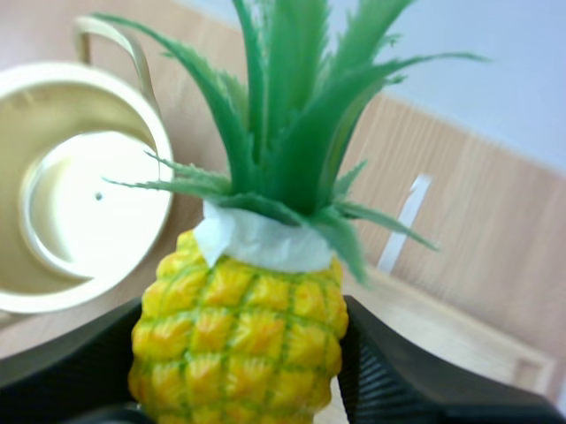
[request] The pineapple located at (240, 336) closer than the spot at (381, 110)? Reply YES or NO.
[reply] YES
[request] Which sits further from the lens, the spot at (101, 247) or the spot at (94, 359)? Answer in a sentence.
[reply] Seen from the camera, of the spot at (94, 359) and the spot at (101, 247) the further one is the spot at (101, 247).
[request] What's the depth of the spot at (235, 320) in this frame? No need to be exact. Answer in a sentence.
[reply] The estimated depth of the spot at (235, 320) from the camera is 0.08 metres.
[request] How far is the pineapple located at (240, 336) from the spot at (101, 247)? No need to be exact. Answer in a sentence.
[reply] Between the pineapple located at (240, 336) and the spot at (101, 247), the distance is 0.25 metres.
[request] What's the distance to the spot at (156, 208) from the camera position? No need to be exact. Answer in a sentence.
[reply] The distance from the camera to the spot at (156, 208) is 0.22 metres.
